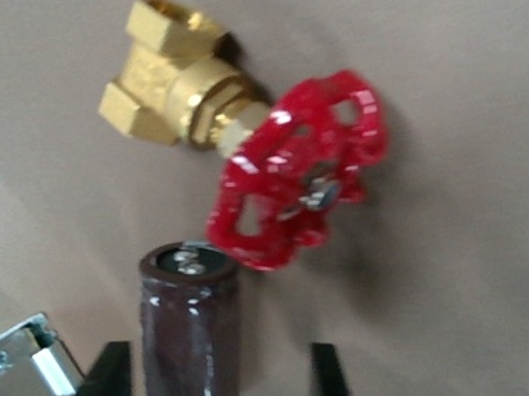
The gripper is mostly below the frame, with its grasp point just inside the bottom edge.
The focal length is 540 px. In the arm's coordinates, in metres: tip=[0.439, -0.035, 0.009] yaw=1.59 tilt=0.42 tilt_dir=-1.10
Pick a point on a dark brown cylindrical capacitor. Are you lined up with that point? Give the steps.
Dark brown cylindrical capacitor: pixel (190, 284)
Going straight down, the gripper lands at: (218, 388)
Gap right in the image ≈ -0.003 m
Gap up in the image ≈ 0.039 m
Image right, in the arm's axes = (cos(yaw), sin(yaw)) = (cos(1.59), sin(1.59)) = (-0.019, 1.000)
Image up, in the arm's axes = (-sin(yaw), cos(yaw)) = (-1.000, -0.019)
Move = gap right * image right + gap up * image up = -0.003 * (-0.019, 1.000) + 0.039 * (-1.000, -0.019) = (-0.039, -0.004) m
New position = tip + move = (0.439, -0.035) + (-0.039, -0.004) = (0.400, -0.039) m
Length of the move = sqrt((-0.039)^2 + (-0.004)^2) = 0.039 m
Lined up (within 0.02 m)? 0.039 >= 0.02, so no
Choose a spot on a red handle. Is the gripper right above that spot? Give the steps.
Red handle: pixel (298, 165)
Going straight down, the gripper lands at: (218, 388)
Gap right in the image ≈ 0.033 m
Gap up in the image ≈ 0.078 m
Image right, in the arm's axes = (cos(yaw), sin(yaw)) = (cos(1.59), sin(1.59)) = (-0.019, 1.000)
Image up, in the arm's axes = (-sin(yaw), cos(yaw)) = (-1.000, -0.019)
Move = gap right * image right + gap up * image up = 0.033 * (-0.019, 1.000) + 0.078 * (-1.000, -0.019) = (-0.079, 0.032) m
New position = tip + move = (0.439, -0.035) + (-0.079, 0.032) = (0.360, -0.003) m
Length of the move = sqrt((-0.079)^2 + 0.032^2) = 0.085 m
Lined up (within 0.02 m)? 0.085 >= 0.02, so no
